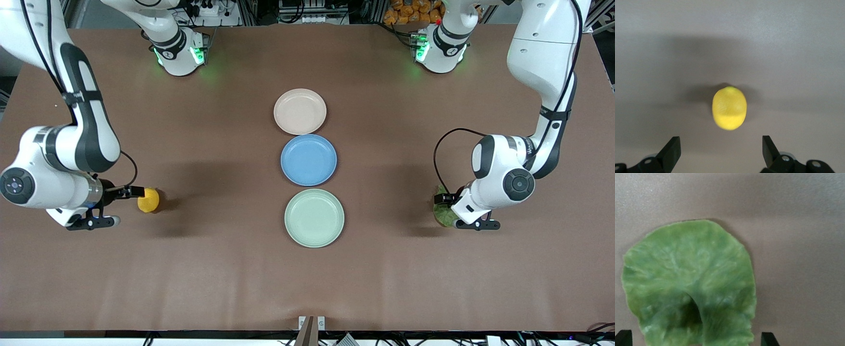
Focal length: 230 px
The z-distance from the camera to the lettuce at [692, 295] is 185 millimeters.
The real-world distance between the lettuce at [692, 295] and the surface at [691, 337] is approximately 39 millimeters.
The surface at [725, 263] appears at a camera distance of 178 millimeters.
The depth at the surface at [691, 337] is 197 millimeters.
The straight-line distance between the surface at [634, 322] and the surface at [689, 318] is 50 millimeters.
The depth of the surface at [637, 341] is 201 millimeters.
